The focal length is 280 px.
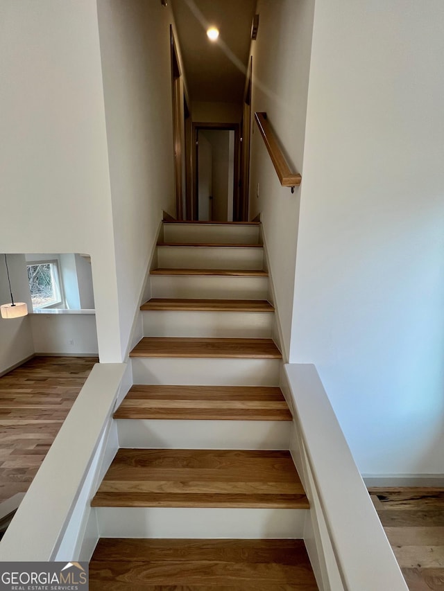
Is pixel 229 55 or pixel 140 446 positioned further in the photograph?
pixel 229 55

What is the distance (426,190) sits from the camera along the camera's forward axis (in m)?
1.31

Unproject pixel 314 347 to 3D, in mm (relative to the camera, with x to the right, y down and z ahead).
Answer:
(478, 269, 1447)

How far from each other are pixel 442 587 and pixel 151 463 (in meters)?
1.31

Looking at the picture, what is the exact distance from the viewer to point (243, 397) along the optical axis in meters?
1.49

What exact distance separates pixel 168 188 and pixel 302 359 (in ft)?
7.59

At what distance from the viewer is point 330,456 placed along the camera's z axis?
105 centimetres

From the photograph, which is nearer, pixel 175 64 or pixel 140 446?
pixel 140 446

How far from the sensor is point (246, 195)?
397cm

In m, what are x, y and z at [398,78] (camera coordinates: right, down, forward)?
(0.76, -0.94, 1.21)

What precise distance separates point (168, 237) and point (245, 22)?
2746mm

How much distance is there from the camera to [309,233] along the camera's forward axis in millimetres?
1335

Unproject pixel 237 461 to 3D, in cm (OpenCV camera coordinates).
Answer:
(7, 78, 132)

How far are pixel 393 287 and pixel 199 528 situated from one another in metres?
1.39

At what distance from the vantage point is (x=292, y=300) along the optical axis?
4.66 ft

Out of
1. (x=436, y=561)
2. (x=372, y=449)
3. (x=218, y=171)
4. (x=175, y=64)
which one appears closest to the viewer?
(x=436, y=561)

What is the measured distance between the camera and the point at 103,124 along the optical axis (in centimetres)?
125

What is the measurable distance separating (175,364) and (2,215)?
1.11m

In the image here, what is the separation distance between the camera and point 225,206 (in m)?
7.17

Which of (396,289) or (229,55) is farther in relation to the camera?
(229,55)

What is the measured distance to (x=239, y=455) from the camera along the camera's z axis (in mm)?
1353

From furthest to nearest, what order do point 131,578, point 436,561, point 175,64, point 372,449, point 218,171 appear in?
point 218,171, point 175,64, point 372,449, point 436,561, point 131,578

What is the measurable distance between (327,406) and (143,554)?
946 mm
